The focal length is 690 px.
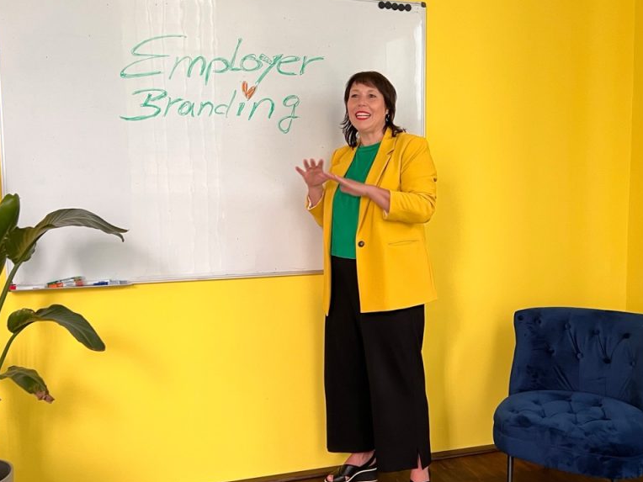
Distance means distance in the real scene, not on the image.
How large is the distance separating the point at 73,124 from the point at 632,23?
2.40m

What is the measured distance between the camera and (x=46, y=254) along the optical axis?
2403 mm

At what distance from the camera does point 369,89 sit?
2.40m

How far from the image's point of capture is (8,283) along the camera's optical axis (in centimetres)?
207

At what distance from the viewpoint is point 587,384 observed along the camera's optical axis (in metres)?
2.59

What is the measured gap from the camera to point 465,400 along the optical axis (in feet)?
9.74

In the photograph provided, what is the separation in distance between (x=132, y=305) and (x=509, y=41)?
1.87 metres

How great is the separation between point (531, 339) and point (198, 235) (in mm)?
1338

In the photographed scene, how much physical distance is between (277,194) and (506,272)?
1072 mm

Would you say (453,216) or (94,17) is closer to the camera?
(94,17)

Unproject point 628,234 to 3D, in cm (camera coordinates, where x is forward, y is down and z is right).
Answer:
(312, -3, 140)

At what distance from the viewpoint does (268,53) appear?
2.58 metres

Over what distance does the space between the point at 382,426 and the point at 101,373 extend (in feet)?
3.37

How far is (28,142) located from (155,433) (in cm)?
114

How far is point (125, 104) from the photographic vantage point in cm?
244

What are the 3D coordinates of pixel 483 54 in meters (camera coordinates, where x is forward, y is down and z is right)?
(2.86, -0.78, 0.68)

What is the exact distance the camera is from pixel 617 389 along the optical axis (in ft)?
8.27

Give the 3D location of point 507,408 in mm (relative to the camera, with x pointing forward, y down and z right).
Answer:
(2439, 592, 660)

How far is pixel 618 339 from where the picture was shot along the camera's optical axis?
256cm

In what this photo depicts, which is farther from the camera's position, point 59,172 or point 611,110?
point 611,110

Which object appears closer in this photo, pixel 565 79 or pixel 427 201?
pixel 427 201
